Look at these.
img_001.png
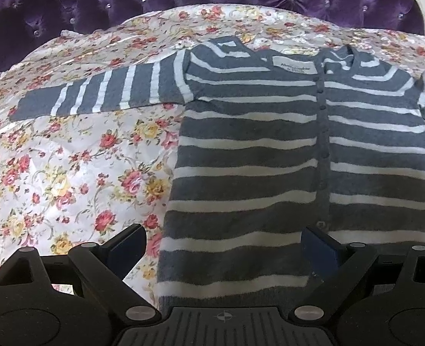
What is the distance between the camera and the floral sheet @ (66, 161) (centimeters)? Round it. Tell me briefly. About 33 cm from the camera.
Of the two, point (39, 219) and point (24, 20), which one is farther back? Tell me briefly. My answer is point (24, 20).
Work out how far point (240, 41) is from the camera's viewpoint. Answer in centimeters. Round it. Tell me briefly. Maybe 47 cm.
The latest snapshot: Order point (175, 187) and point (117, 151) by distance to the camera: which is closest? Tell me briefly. The nearer one is point (175, 187).
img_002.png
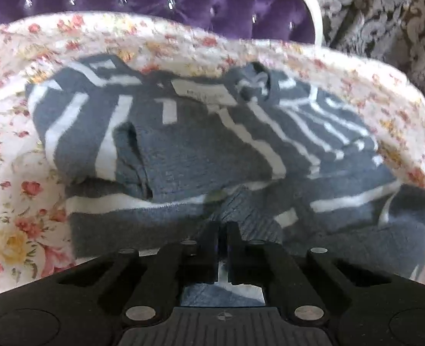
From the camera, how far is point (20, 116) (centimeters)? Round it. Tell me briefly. Estimated at 21 cm.
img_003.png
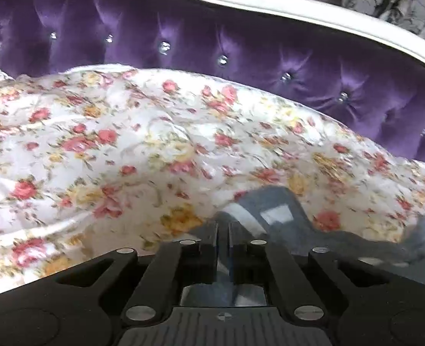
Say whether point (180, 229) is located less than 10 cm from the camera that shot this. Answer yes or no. no
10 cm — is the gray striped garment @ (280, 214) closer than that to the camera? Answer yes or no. no
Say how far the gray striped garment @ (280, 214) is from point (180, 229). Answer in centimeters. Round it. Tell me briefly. Around 8 cm, point to point.
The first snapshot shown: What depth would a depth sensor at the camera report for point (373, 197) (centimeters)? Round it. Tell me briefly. Point (373, 197) sits about 26 cm away.
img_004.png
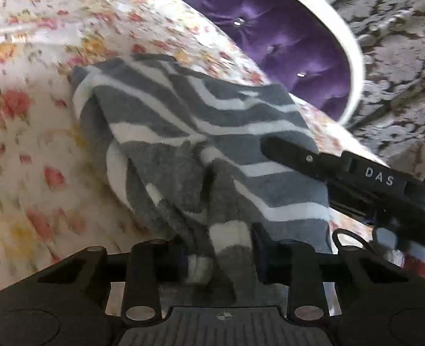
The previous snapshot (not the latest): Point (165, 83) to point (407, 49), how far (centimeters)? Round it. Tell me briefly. I get 41 cm.
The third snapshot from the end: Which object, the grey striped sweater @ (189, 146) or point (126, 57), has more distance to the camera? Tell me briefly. point (126, 57)
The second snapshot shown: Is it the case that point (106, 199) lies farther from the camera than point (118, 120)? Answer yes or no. no
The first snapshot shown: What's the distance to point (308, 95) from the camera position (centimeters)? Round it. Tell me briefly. 36 cm.
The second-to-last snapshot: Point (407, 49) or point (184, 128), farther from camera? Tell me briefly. That would be point (407, 49).
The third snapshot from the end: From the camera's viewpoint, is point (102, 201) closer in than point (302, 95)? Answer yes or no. yes
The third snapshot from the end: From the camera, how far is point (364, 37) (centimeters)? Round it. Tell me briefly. Estimated at 68 cm.
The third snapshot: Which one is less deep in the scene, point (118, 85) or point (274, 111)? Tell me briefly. That's point (118, 85).
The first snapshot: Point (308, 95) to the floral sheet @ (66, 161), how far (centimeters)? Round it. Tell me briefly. Somewhere around 33 cm.
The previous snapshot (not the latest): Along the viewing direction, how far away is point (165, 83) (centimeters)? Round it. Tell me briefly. Roughly 39 cm.
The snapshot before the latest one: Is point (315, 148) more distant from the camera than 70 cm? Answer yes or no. no
